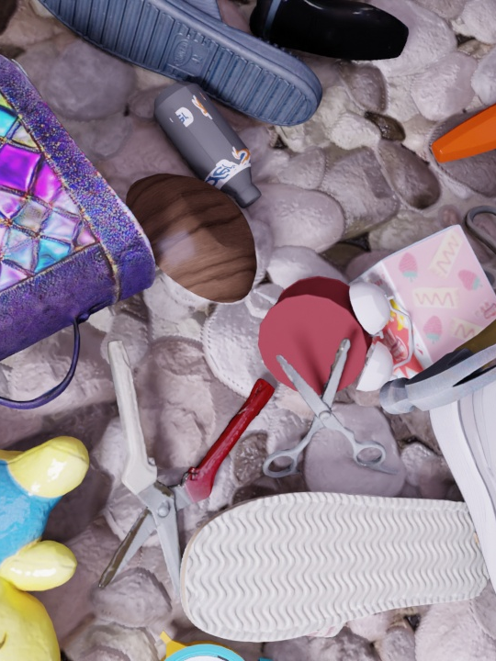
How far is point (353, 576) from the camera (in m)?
0.623
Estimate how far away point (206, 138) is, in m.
0.656
